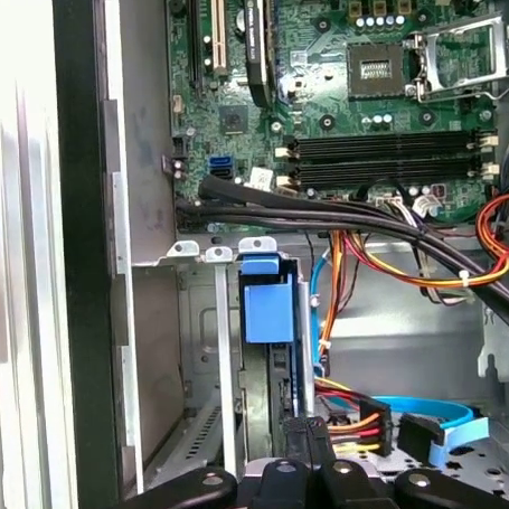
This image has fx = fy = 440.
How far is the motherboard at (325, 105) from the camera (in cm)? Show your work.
True span ≈ 24.4 cm
Opposite edges: (171, 105), (492, 105)
Span in the image = 492 - 171 = 321 px
Depth = focal length · true span / span in the image = 440 · 24.4 / 321 = 33.4 cm
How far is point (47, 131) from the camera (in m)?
0.369
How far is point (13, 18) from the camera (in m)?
0.368
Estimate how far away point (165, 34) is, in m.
0.346
